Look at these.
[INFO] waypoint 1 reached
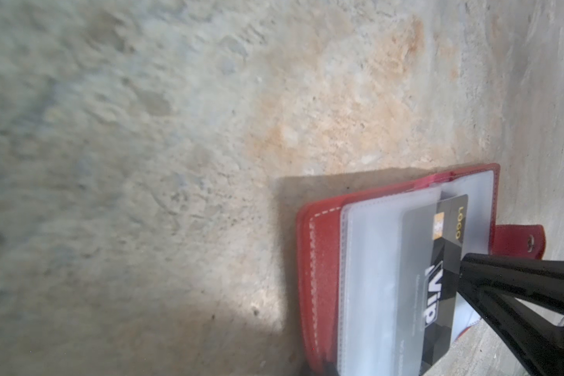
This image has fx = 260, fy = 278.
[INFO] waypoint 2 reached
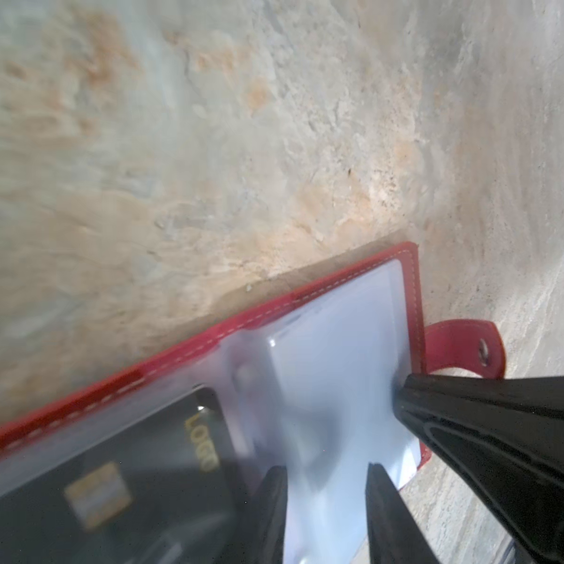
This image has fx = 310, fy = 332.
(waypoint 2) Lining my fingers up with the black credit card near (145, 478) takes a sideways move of 1.6in to the left.
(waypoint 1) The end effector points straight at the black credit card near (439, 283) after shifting 2.6in to the right and 0.0in up.
